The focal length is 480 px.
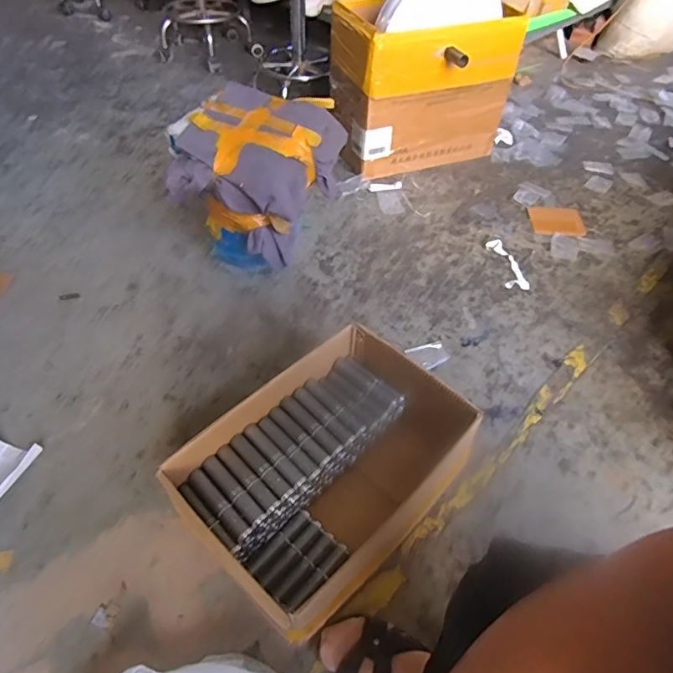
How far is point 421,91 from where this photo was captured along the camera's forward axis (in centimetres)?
129.4

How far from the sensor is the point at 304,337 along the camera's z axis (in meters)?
1.009

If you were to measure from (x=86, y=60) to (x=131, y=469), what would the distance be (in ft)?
5.801

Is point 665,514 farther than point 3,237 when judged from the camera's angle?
No

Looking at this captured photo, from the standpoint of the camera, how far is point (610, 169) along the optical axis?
4.870ft

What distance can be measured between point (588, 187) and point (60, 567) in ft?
5.210

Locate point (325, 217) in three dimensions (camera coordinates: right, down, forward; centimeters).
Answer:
(-2.9, -31.7, 128.4)

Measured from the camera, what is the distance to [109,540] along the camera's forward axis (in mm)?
737

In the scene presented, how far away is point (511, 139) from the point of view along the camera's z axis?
62.14 inches

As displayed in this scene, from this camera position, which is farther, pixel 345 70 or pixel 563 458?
pixel 345 70

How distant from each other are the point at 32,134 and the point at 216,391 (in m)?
1.198

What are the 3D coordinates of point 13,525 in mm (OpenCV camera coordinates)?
(-501, 293, 746)

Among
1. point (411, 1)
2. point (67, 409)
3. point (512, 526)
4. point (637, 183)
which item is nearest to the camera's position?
point (512, 526)

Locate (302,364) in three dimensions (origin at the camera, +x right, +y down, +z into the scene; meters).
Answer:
(-0.060, 0.050, 0.839)

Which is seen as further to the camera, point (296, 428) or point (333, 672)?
point (296, 428)

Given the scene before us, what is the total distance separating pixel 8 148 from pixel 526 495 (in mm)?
1677

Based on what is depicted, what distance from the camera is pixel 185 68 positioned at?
1.792 m

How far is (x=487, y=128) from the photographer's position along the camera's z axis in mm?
1464

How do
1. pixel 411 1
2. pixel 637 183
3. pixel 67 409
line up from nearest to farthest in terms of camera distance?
pixel 67 409, pixel 411 1, pixel 637 183

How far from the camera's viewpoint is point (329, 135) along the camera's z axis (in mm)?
1013

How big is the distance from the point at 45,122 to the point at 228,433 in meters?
1.416

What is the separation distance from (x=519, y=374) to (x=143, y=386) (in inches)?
29.23

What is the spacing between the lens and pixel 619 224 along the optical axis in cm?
131.6
